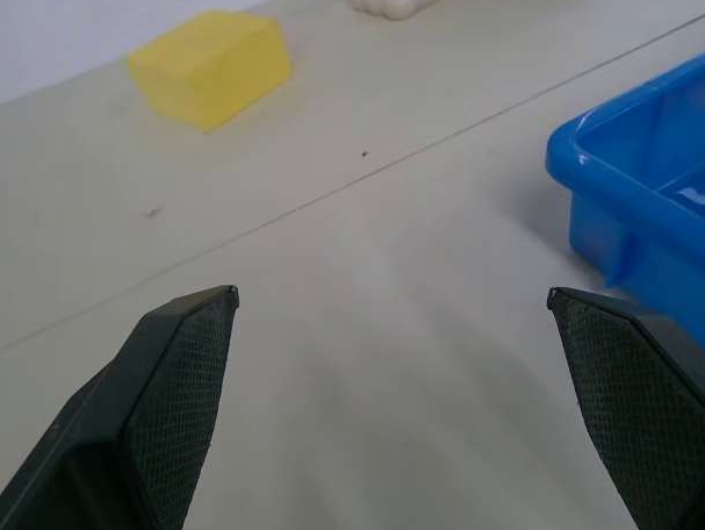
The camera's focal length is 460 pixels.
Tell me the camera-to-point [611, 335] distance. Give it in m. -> 0.078 metres
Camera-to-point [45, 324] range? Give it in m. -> 0.247 metres
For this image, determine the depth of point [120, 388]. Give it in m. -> 0.060 metres
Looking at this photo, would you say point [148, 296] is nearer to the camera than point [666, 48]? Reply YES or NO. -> YES
